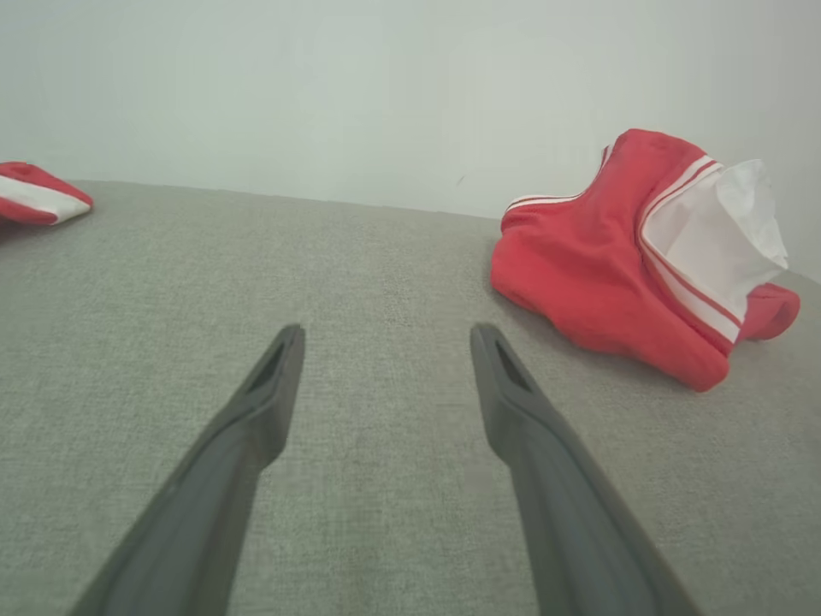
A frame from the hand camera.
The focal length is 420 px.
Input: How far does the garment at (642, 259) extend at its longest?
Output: 229 millimeters
